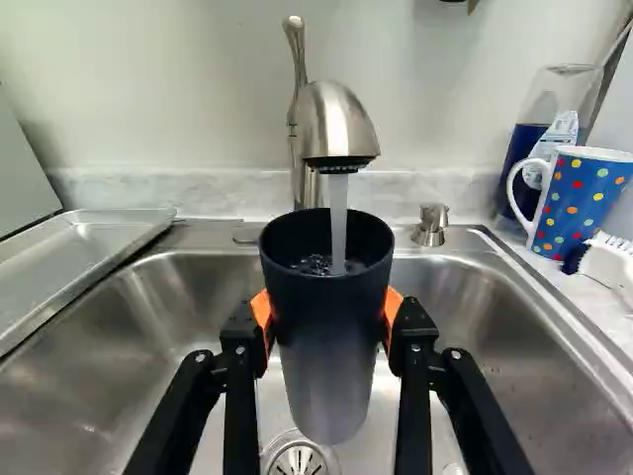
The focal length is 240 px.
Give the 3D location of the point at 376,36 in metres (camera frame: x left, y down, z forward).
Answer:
(-0.075, -0.311, 0.347)

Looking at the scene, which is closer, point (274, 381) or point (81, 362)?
point (81, 362)

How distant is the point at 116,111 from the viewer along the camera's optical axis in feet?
1.358

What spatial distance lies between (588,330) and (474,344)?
0.140 m

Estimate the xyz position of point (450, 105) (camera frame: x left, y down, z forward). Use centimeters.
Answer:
(-20.5, -23.2, 38.7)

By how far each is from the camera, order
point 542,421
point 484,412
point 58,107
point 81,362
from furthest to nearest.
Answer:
1. point 58,107
2. point 81,362
3. point 542,421
4. point 484,412

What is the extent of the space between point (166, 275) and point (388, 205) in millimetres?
397

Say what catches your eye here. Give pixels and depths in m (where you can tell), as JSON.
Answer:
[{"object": "clear pitcher", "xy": [555, 98]}, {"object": "blue dotted mug", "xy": [580, 204], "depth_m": 0.287}, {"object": "dark cup", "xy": [326, 336]}, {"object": "faucet", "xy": [334, 123], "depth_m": 0.136}, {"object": "shallow metal tray", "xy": [83, 247], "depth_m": 0.393}, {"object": "steel sink", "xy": [130, 347], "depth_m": 0.339}]

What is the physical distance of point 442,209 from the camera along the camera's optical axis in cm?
35.3

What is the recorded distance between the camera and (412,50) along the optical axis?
1.159ft

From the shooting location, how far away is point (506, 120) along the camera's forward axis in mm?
392

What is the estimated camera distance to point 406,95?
1.256 ft

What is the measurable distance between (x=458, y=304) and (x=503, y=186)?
210 millimetres

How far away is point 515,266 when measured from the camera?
0.325 metres

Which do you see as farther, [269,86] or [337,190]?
[269,86]

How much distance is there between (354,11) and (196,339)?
0.580 metres

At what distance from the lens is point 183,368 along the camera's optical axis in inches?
4.47

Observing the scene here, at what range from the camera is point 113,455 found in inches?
11.57
